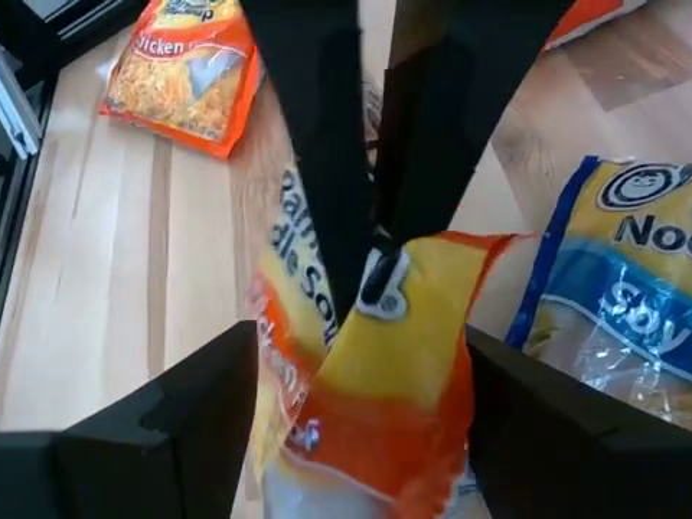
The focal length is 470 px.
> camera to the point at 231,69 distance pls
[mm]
approx. 265 mm
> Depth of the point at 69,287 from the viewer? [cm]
approx. 27.6 cm
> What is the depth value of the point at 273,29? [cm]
approx. 6.6 cm
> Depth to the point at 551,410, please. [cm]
approx. 6.8 cm
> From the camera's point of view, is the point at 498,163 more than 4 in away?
yes
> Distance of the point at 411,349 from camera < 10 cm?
yes
